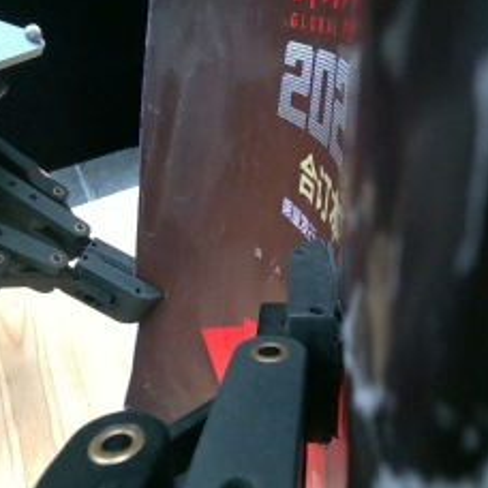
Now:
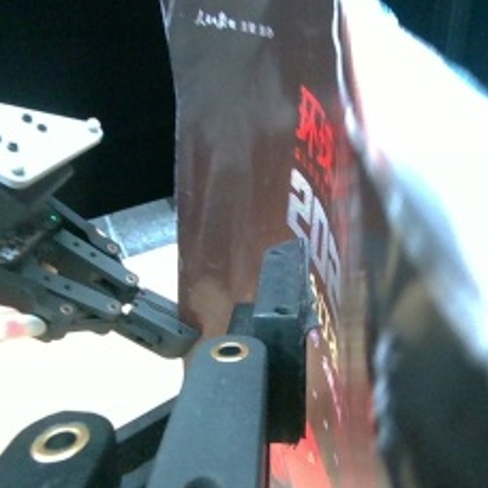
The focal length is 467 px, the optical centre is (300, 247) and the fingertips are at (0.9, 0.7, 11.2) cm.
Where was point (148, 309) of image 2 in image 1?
[100, 263]
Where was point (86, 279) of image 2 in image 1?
[25, 226]
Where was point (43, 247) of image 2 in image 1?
out of view
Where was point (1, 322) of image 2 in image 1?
out of view
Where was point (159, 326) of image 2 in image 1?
[113, 284]
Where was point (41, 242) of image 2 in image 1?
out of view
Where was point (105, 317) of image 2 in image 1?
[46, 271]
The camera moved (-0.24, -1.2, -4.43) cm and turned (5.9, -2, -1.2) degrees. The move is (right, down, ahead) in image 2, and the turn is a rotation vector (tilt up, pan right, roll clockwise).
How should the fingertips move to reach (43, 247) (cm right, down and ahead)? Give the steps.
In image 1: out of view, so can't triangulate
Estimated depth ≈ 24.4 cm
Right of the camera = (x - centre x) × depth / focal length = (43 - 300) × 24.4 / 467 = -13.4 cm
Down from the camera = (y - centre y) × depth / focal length = (247 - 247) × 24.4 / 467 = 0.0 cm
Offset = (right, down, depth) - fingertips = (-13.4, 0.0, 24.4) - (0.9, 0.7, 11.2) = (-14.3, -0.7, 13.2) cm
Would closing now pinch that exact spot? no
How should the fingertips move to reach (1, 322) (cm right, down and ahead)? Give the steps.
In image 1: out of view, so can't triangulate
Estimated depth ≈ 21.4 cm
Right of the camera ≈ -13.9 cm
Down from the camera ≈ 3.4 cm
Offset = (right, down, depth) - fingertips = (-13.9, 3.4, 21.4) - (0.9, 0.7, 11.2) = (-14.8, 2.7, 10.2) cm
Would closing now pinch that exact spot? no
